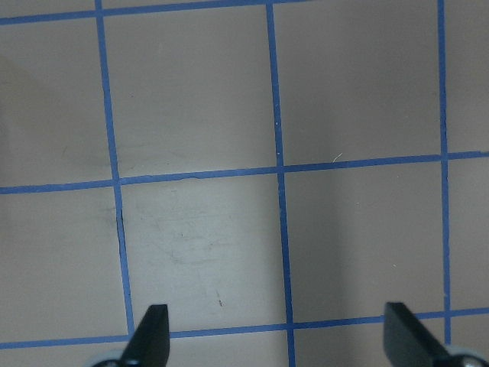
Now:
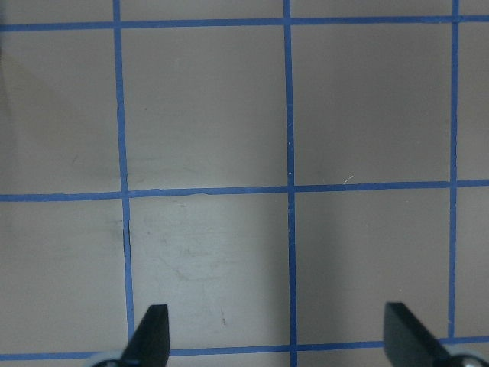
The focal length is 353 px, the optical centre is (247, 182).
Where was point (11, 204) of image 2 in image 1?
[6, 196]
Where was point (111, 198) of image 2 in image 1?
[103, 186]
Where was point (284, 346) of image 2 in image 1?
[281, 325]
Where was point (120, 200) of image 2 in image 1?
[111, 188]
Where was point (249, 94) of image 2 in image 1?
[234, 76]
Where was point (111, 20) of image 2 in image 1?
[93, 8]
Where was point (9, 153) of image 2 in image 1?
[1, 146]
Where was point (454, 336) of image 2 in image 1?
[451, 308]
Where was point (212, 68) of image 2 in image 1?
[196, 51]
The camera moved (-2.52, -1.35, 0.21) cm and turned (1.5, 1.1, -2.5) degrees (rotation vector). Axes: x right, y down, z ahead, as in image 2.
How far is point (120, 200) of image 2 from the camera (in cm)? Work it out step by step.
In image 1: (111, 188)
Lens distortion: small
With the camera's turn undone = (111, 188) rotated by (-1.5, -1.1, 2.5) degrees = (103, 191)
Parallax in x = 103 − 120 = -17 px
Pixels from centre = 103 − 247 = -144 px
Depth = (focal length × move right − pixels from centre × move ahead) ÷ parallax = (353 × (-2.52) − (-144) × 0.21) ÷ (-17) = (-889.56 − (-30.24)) ÷ (-17) = -859.32 ÷ (-17) = 50.5 cm
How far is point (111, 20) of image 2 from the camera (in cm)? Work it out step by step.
In image 1: (93, 8)
Lens distortion: small
With the camera's turn undone = (93, 8) rotated by (-1.5, -1.1, 2.5) degrees = (94, 11)
Parallax in x = 94 − 111 = -17 px
Pixels from centre = 94 − 247 = -153 px
Depth = (focal length × move right − pixels from centre × move ahead) ÷ parallax = (353 × (-2.52) − (-153) × 0.21) ÷ (-17) = (-889.56 − (-32.13)) ÷ (-17) = -857.43 ÷ (-17) = 50.4 cm
